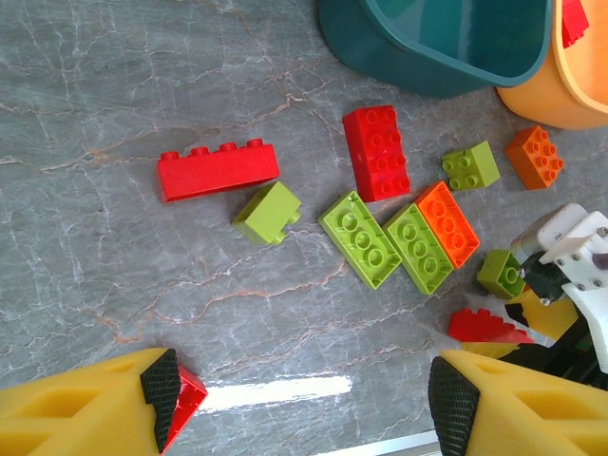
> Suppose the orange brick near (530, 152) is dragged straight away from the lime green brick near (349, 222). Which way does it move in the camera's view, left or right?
right
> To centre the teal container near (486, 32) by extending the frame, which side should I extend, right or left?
right
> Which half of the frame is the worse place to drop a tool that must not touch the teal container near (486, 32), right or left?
right
